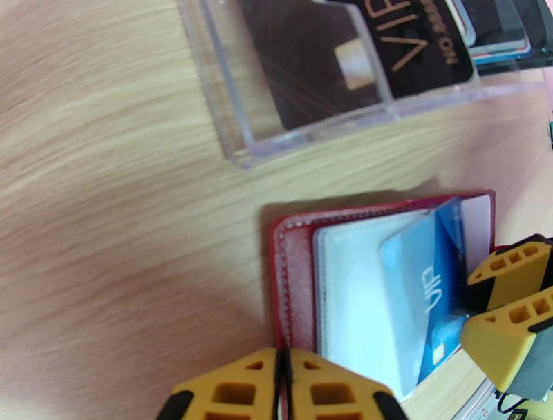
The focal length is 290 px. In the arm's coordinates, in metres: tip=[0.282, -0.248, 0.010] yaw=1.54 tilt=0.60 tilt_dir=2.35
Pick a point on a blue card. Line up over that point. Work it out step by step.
Blue card: pixel (421, 296)
Where the gripper would land: (279, 352)
Error right in the picture ≈ 0.061 m
Error up in the picture ≈ 0.013 m
Picture right, in the arm's axes = (cos(yaw), sin(yaw)) = (cos(1.54), sin(1.54)) = (0.031, 1.000)
Picture up, in the arm's axes = (-sin(yaw), cos(yaw)) = (-1.000, 0.031)
Move = error right × picture right + error up × picture up = 0.061 × (0.031, 1.000) + 0.013 × (-1.000, 0.031) = (-0.011, 0.061) m
New position = tip + move = (0.282, -0.248) + (-0.011, 0.061) = (0.271, -0.187) m
Distance to move = √((-0.011)² + 0.061²) = 0.062 m
Lined up before moving (within 0.02 m)? 0.062 ≥ 0.02, so no
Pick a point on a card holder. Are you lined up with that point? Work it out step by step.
Card holder: pixel (293, 275)
Where the gripper would land: (279, 352)
Error right in the picture ≈ 0.002 m
Error up in the picture ≈ 0.029 m
Picture right, in the arm's axes = (cos(yaw), sin(yaw)) = (cos(1.54), sin(1.54)) = (0.031, 1.000)
Picture up, in the arm's axes = (-sin(yaw), cos(yaw)) = (-1.000, 0.031)
Move = error right × picture right + error up × picture up = 0.002 × (0.031, 1.000) + 0.029 × (-1.000, 0.031) = (-0.029, 0.003) m
New position = tip + move = (0.282, -0.248) + (-0.029, 0.003) = (0.253, -0.245) m
Distance to move = √((-0.029)² + 0.003²) = 0.029 m
Lined up (within 0.02 m)? 0.029 ≥ 0.02, so no
